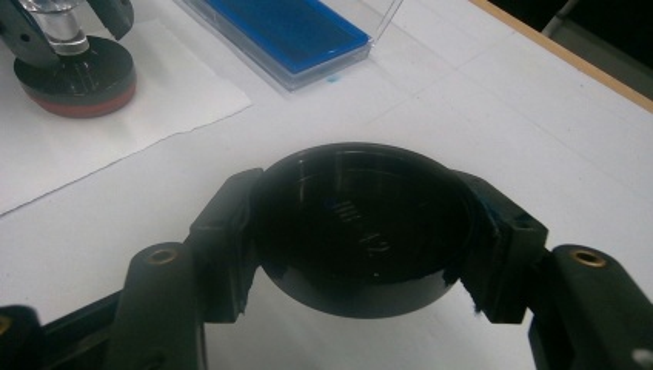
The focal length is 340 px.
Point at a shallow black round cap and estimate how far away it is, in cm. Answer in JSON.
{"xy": [361, 211], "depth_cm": 10.4}
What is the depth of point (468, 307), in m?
0.16
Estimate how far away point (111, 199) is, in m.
0.15
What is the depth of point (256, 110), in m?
0.21
